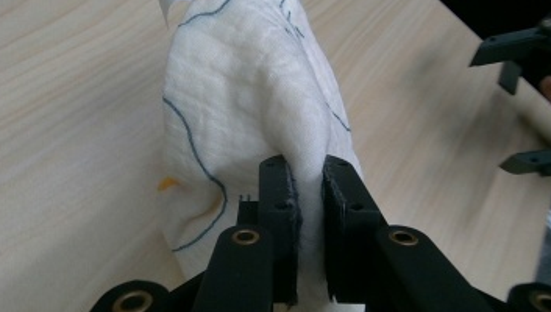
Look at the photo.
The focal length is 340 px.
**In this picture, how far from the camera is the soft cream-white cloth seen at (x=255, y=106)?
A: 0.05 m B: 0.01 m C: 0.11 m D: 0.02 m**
C: 0.11 m

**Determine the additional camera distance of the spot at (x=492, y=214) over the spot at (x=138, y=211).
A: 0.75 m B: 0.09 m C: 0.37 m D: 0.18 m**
B: 0.09 m

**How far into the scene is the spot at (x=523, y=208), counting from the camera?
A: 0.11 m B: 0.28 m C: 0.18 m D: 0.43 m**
B: 0.28 m

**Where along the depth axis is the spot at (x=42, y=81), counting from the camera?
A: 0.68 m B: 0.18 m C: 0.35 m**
B: 0.18 m

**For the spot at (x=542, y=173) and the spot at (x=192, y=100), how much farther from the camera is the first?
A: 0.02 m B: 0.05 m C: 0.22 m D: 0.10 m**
D: 0.10 m

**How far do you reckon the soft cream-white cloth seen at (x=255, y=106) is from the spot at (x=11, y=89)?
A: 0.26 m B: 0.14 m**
B: 0.14 m

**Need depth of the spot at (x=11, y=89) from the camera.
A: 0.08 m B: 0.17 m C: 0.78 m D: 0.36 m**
B: 0.17 m

